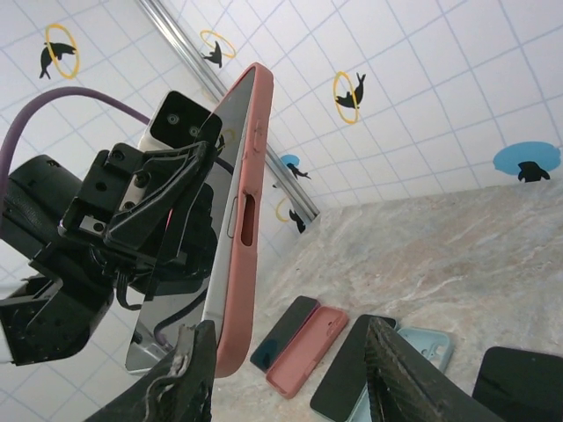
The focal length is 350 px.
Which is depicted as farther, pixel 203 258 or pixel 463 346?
pixel 463 346

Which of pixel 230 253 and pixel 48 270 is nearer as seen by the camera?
pixel 230 253

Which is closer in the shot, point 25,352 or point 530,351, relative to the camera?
point 25,352

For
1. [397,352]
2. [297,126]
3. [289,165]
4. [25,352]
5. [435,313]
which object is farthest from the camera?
[289,165]

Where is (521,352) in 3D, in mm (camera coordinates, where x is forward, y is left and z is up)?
(319, -222, -132)

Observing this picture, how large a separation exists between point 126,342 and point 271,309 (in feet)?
1.076

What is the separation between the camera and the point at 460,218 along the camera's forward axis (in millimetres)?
550

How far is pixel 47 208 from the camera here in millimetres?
266

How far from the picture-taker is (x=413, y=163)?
2.165 feet

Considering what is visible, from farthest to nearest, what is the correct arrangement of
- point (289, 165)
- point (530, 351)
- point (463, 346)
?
point (289, 165) > point (463, 346) > point (530, 351)

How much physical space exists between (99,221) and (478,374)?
357mm

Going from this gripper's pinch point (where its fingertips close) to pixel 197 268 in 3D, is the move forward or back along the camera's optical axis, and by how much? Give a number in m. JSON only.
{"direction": "forward", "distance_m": 0.121}

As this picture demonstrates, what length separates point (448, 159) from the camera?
60.4 centimetres

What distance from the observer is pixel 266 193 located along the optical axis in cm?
95.2

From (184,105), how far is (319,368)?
393 millimetres

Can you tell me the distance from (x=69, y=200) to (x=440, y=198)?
0.583 metres

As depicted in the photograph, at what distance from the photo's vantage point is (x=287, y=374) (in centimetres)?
50.7

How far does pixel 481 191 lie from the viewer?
0.570 m

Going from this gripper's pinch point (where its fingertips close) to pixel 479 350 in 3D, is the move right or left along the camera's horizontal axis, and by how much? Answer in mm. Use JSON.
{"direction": "right", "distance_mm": 202}

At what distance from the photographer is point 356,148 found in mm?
732

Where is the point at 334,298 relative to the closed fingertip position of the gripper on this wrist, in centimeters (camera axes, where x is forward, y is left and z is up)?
(49.7, -8.4, -11.5)

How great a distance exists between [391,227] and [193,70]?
606 mm

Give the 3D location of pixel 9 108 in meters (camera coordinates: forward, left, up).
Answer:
(0.666, 0.539, 0.202)

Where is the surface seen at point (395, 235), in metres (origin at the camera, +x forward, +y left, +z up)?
(0.629, -0.202, -0.043)

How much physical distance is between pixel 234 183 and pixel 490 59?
477 millimetres

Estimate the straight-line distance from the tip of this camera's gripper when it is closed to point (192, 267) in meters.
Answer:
0.134

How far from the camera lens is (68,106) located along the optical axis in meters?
0.718
